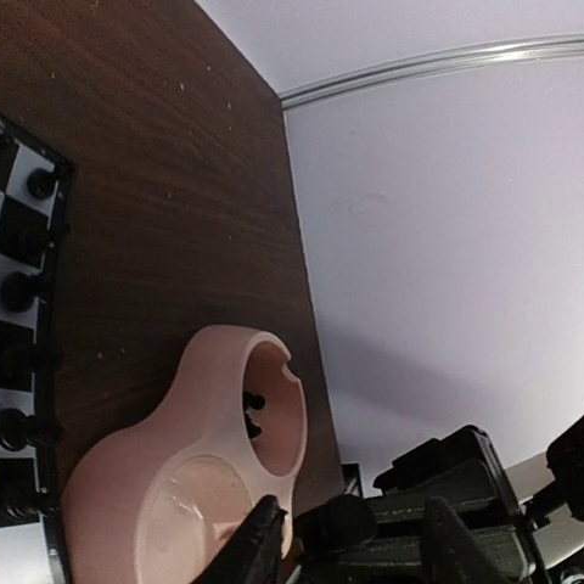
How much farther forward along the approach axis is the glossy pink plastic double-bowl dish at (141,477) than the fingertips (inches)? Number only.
2.6
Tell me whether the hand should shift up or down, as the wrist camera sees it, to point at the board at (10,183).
up
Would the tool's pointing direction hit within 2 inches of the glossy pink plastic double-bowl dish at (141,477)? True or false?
false
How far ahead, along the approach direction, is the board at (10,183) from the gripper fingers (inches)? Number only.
3.9
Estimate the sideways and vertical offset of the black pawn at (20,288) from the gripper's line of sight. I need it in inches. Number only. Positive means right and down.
-6.2, -1.2
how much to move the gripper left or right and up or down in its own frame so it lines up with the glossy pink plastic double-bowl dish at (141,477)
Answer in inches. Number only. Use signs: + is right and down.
-4.4, 2.8
